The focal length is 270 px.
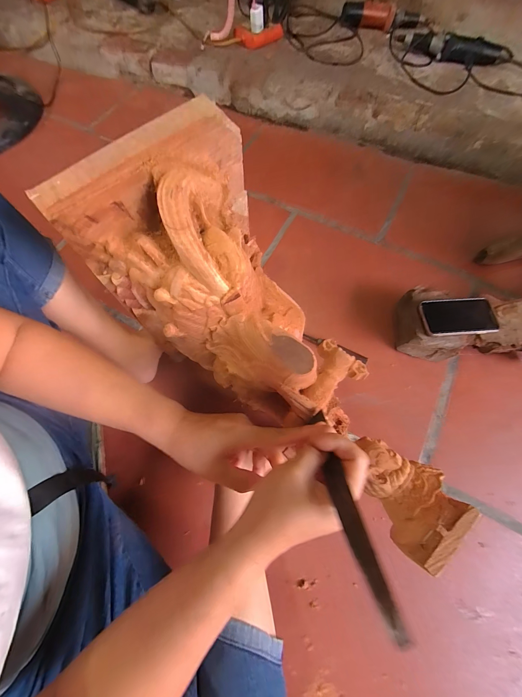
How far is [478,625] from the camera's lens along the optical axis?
0.44 metres

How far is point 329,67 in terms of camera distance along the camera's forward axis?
0.93 meters

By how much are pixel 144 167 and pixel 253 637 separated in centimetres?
50.5

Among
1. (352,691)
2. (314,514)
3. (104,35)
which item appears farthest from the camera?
(104,35)

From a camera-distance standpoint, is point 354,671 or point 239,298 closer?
point 239,298

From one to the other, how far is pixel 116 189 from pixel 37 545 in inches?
13.75

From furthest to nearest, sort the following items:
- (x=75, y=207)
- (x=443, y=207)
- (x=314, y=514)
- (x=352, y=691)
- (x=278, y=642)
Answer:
(x=443, y=207) > (x=352, y=691) > (x=278, y=642) > (x=75, y=207) > (x=314, y=514)

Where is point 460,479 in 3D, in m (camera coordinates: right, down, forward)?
(0.373, 0.245, 0.509)

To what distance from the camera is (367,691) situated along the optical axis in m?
0.41

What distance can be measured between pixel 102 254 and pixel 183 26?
129.5 centimetres

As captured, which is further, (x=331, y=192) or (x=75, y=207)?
(x=331, y=192)

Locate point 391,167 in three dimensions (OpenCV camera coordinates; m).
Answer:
(0.387, -0.538, 0.810)

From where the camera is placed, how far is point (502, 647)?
0.43 metres

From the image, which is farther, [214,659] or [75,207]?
[214,659]

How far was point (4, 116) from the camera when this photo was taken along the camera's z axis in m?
0.87

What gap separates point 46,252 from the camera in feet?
1.21

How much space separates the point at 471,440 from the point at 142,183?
0.70m

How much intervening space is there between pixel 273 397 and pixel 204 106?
12.93 inches

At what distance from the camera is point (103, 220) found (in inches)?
10.56

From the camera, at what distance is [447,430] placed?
55.7 centimetres

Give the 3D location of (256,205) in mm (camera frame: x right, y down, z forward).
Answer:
(-14, -419, 802)

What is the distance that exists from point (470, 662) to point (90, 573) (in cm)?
58.1

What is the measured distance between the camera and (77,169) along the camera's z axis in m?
0.25
